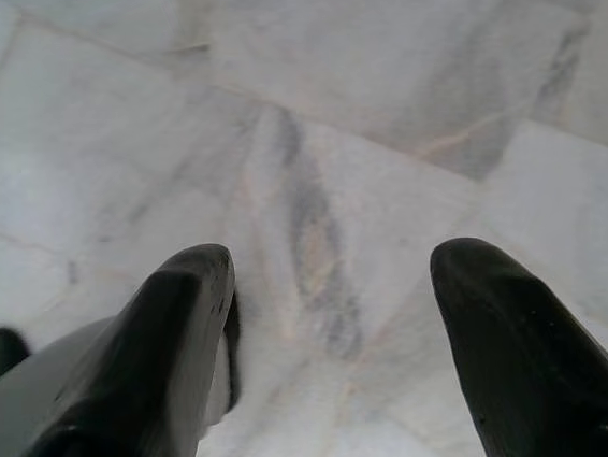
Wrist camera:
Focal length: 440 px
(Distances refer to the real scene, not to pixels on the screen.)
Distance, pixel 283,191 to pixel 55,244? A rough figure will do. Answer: Straight-line distance, pixel 283,191 to pixel 55,244: 34cm.
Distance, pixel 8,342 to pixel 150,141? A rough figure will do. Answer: Straight-line distance, pixel 8,342 to pixel 150,141: 35cm.
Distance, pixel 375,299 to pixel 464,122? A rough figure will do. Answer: Straight-line distance, pixel 375,299 to pixel 464,122: 31cm.
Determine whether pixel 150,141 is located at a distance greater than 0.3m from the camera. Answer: yes
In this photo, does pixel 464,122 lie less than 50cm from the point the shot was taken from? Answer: no
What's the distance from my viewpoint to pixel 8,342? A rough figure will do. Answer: Pixel 8,342 has a depth from the camera of 60cm.
